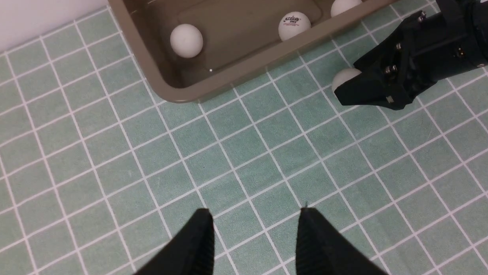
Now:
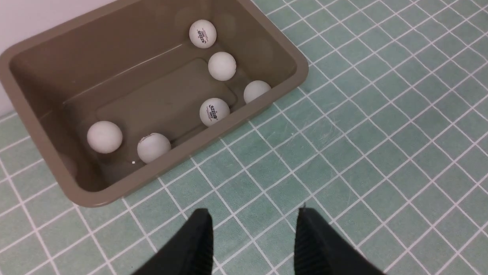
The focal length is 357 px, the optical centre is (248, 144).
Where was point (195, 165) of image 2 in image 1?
[270, 80]
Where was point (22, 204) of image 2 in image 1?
[108, 97]
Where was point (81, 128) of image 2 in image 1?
[163, 30]
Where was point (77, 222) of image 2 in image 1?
[157, 120]
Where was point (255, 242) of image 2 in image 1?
[323, 162]
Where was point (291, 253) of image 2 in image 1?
[359, 179]
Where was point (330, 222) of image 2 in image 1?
[405, 154]
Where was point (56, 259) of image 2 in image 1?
[136, 150]
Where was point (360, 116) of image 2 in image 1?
hidden
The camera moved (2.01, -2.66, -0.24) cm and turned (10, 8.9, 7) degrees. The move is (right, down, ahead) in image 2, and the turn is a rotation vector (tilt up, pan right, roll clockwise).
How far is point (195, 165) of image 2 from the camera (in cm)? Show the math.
In image 1: (270, 80)
Lens distortion: small
Without the rotation = (270, 80) rotated by (-10, -8.9, -7) degrees = (210, 144)
Disparity in y = 144 - 165 = -21 px
Pixels from centre = 144 - 144 = 0 px
Depth = (focal length * move down - pixels from centre * move ahead) / disparity = (357 * (-2.66) - 0 * (-0.24)) / (-21) = (-949.62 - 0) / (-21) = -949.62 / (-21) = 45.2 cm
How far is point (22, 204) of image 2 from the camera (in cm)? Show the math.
In image 1: (108, 97)
Lens distortion: small
Without the rotation = (108, 97) rotated by (-10, -8.9, -7) degrees = (39, 181)
Disparity in y = 181 - 204 = -23 px
Pixels from centre = 181 - 144 = 37 px
Depth = (focal length * move down - pixels from centre * move ahead) / disparity = (357 * (-2.66) - 37 * (-0.24)) / (-23) = (-949.62 - (-8.88)) / (-23) = -940.74 / (-23) = 40.9 cm
